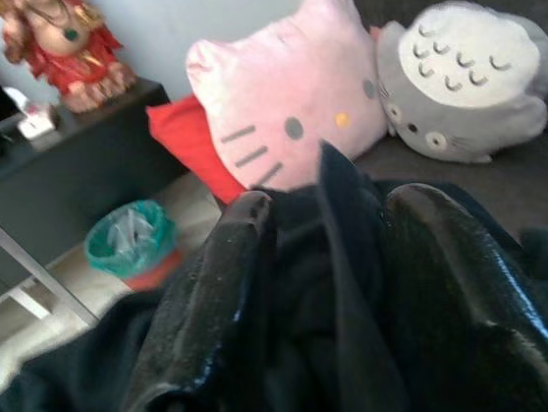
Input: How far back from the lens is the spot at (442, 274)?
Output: 6.9cm.
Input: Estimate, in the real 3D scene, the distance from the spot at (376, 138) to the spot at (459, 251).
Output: 85.5cm.
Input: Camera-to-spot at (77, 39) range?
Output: 135.8cm.
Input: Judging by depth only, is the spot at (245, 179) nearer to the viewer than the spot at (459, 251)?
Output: Nope.
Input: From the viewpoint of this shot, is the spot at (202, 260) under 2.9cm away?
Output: Nope.
